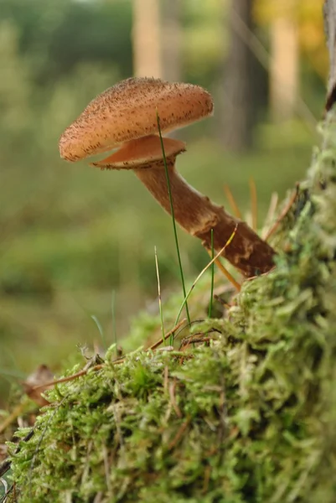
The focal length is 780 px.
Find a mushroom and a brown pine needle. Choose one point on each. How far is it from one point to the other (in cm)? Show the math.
Mushroom: pixel (147, 158), depth ≈ 25.7 cm
Brown pine needle: pixel (102, 365), depth ≈ 22.3 cm
Gap across the image ≈ 6.4 cm
Depth gap = 25.7 − 22.3 = 3.4 cm
Total distance = √(gap across the image² + depth gap²) = √(6.4² + 3.4²) = 7.2 cm
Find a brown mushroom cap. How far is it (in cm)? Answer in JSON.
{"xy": [133, 115], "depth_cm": 23.7}
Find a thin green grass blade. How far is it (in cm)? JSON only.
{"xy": [173, 220], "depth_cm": 24.1}
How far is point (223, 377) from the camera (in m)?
0.198
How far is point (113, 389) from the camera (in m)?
0.210
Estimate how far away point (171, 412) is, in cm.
19.9
